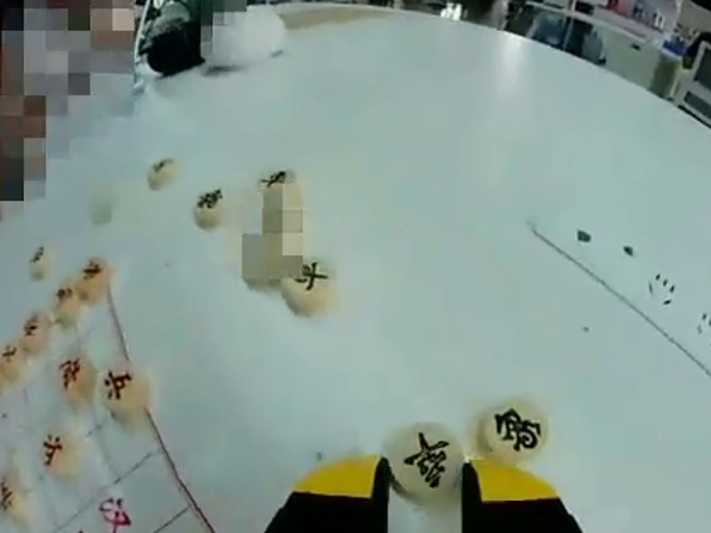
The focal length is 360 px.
Q1. How far is the black character at pixel (426, 458) to pixel (519, 147)?
A1. It's about 25.0 cm.

Q2. Please determine whether pixel (153, 375) is closer to the camera than pixel (318, 433). (Y/N)
A2. N

Q3. distance pixel (318, 433) and pixel (592, 510)
A3. About 11.2 cm.

Q4. Is the black character at pixel (426, 458) at less than 22 cm from the camera? (Y/N)
A4. Y

Q5. what's the real distance pixel (283, 154) to pixel (563, 36)
A5. Roughly 389.3 cm.

